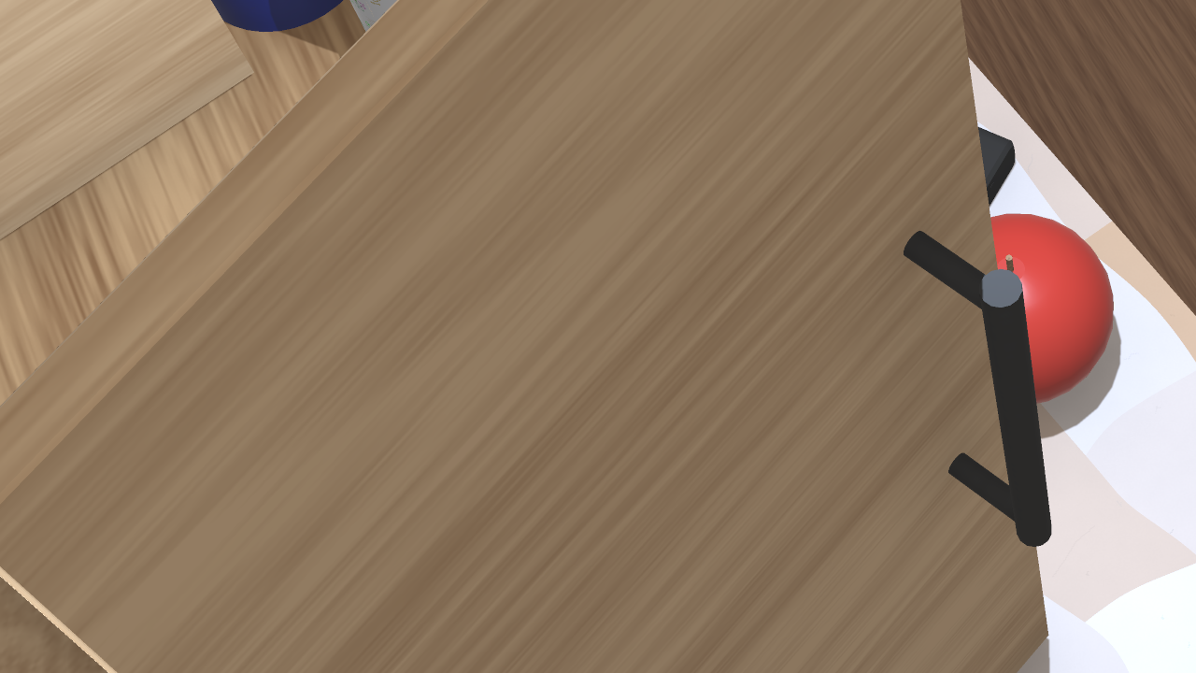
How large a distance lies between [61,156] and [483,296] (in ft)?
2.275

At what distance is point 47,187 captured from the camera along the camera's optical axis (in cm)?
120.9

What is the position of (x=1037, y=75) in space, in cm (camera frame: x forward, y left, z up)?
(213.4, -35.0, 20.8)

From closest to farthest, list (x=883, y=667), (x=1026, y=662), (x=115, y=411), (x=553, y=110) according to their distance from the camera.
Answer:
1. (x=115, y=411)
2. (x=553, y=110)
3. (x=883, y=667)
4. (x=1026, y=662)

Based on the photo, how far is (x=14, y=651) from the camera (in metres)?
0.508

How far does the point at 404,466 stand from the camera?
560mm

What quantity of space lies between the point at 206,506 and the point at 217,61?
72.5 centimetres

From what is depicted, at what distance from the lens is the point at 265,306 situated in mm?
484

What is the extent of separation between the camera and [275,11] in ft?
4.027

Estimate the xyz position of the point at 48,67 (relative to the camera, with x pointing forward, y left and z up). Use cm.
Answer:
(114.9, 23.6, 11.5)

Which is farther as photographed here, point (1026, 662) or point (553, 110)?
point (1026, 662)

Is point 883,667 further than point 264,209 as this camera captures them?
Yes

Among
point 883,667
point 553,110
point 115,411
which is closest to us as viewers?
point 115,411

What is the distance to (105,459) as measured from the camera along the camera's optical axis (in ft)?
1.553

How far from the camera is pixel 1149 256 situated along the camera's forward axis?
2.047 meters

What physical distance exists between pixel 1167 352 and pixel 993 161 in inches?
4.24

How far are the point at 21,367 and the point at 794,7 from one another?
68.9cm

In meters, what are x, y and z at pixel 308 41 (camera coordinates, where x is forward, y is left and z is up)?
(1.236, 0.133, 0.136)

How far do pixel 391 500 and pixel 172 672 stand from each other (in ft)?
0.197

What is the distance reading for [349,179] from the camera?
1.579 ft

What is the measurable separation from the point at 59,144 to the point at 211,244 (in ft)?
2.444

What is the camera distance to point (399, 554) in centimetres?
58.1
